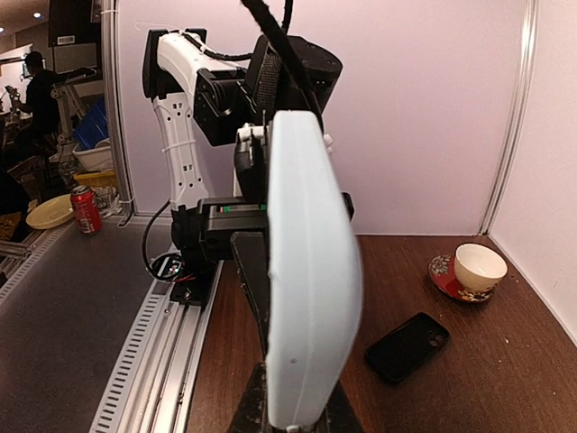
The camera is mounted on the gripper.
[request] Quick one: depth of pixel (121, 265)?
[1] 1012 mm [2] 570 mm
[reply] [2]
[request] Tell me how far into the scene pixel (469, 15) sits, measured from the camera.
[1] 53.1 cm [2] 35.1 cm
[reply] [1]
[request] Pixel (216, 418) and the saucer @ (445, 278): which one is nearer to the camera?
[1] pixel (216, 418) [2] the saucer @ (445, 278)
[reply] [1]
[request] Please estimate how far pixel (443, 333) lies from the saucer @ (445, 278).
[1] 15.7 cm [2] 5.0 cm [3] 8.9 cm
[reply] [1]
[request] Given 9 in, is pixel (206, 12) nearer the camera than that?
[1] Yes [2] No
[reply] [2]
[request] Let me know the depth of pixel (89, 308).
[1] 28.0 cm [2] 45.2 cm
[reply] [2]
